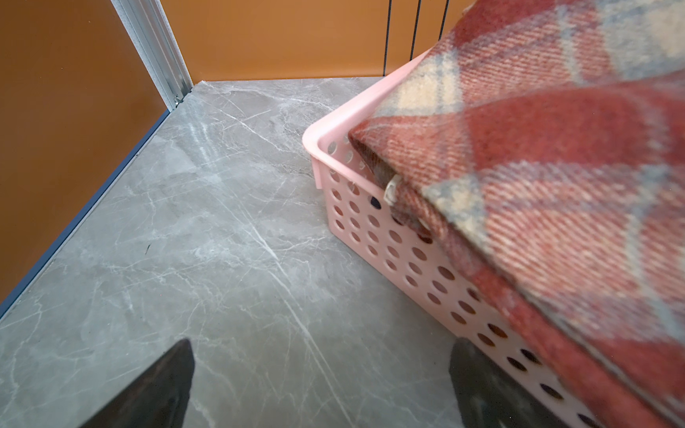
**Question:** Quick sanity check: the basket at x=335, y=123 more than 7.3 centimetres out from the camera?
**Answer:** yes

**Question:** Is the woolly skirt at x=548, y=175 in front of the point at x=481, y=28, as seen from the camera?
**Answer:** yes

